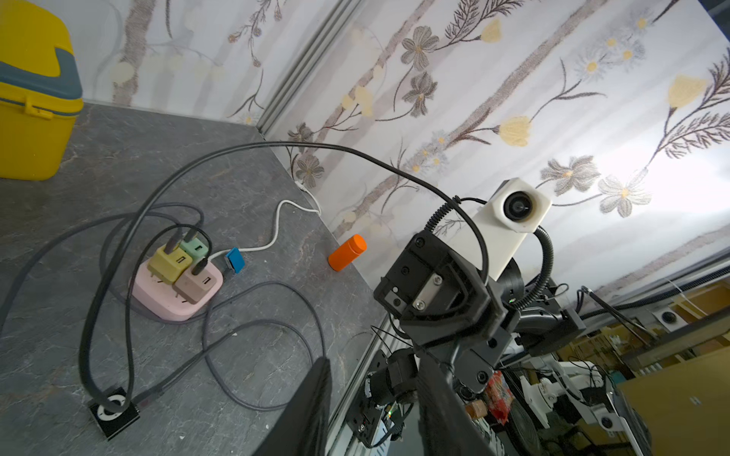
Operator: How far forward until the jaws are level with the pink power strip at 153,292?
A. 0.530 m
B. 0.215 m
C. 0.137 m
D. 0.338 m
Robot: B
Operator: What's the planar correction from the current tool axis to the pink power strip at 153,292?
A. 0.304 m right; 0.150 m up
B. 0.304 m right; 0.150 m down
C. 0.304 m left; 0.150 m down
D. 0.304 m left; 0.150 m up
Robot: C
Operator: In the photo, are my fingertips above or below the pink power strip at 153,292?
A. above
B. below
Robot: B
